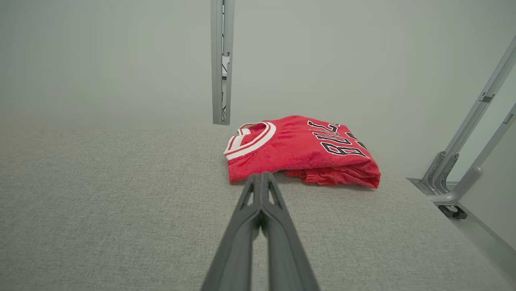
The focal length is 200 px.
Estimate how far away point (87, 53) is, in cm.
65.8
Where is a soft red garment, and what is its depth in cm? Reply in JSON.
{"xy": [308, 146], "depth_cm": 29.9}
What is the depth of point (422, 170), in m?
0.948
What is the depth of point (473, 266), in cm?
22.9
